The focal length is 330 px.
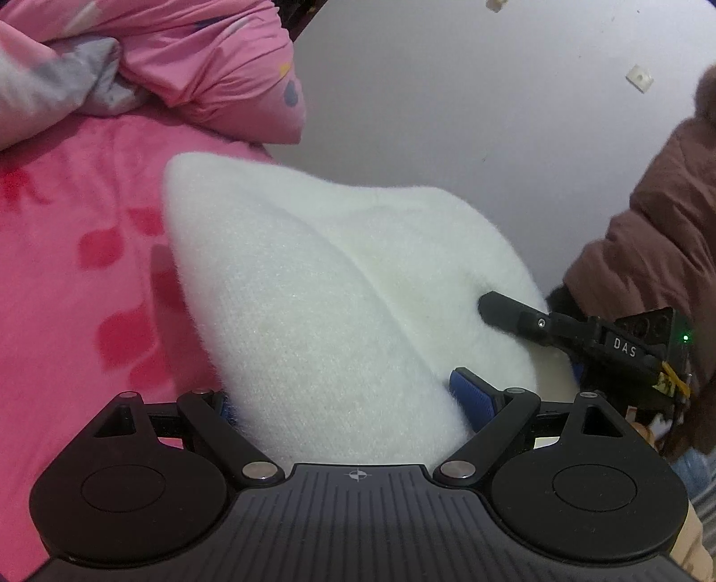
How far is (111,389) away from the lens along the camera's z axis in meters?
0.151

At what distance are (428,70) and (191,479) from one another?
1296mm

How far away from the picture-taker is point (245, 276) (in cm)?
11.2

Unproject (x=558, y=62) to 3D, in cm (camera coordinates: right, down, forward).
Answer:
(64.4, -75.2, 74.1)

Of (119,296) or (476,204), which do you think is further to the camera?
(476,204)

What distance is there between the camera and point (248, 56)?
37.0 centimetres

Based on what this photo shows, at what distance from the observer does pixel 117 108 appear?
0.299m

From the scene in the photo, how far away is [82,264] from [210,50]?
0.353 meters

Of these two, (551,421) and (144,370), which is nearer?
(551,421)

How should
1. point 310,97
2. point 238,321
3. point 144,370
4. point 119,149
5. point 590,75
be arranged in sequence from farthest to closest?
point 310,97
point 590,75
point 119,149
point 144,370
point 238,321

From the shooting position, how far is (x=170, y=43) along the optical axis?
29.9 cm

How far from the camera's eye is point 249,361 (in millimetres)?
101

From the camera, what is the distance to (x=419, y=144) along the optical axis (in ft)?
3.485

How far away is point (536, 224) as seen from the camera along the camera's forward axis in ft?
2.912

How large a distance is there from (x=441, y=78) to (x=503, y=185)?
0.450m

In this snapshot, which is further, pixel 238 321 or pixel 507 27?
pixel 507 27

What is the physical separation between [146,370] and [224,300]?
118 mm

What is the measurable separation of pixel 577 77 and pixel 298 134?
91.2 centimetres

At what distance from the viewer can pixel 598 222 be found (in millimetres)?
778

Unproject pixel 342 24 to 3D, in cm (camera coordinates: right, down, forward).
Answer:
(-7.5, -122.5, 115.2)

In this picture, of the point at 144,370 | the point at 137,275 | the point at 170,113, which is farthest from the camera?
the point at 170,113

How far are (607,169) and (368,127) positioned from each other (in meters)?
0.855

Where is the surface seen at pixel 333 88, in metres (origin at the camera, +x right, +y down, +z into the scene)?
(-0.105, -0.869, 1.212)
